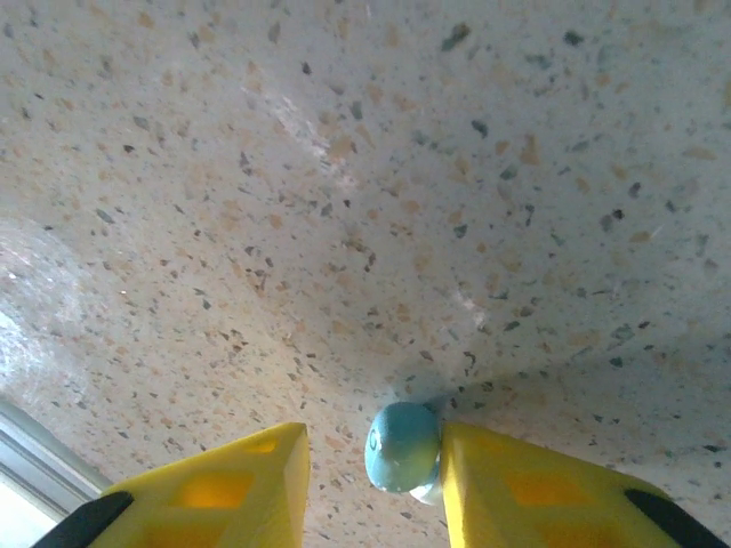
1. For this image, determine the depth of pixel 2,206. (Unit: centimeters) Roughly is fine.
approximately 11 cm
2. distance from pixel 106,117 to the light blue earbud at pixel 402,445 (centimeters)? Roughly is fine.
approximately 9 cm
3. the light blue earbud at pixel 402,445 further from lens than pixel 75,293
no
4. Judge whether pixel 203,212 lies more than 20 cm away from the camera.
no
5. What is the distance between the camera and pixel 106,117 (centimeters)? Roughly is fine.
approximately 9 cm
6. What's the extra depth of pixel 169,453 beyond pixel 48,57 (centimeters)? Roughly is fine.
approximately 6 cm
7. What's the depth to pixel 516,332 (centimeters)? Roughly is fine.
approximately 8 cm
